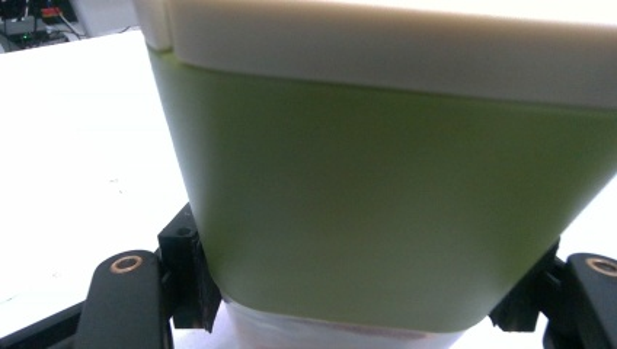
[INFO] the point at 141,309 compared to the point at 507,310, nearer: point at 141,309
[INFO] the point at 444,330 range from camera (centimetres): 5
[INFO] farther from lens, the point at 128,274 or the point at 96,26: point at 96,26
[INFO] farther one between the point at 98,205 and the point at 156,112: point at 156,112
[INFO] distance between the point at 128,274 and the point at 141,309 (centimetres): 1
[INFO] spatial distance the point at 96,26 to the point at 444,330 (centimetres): 170
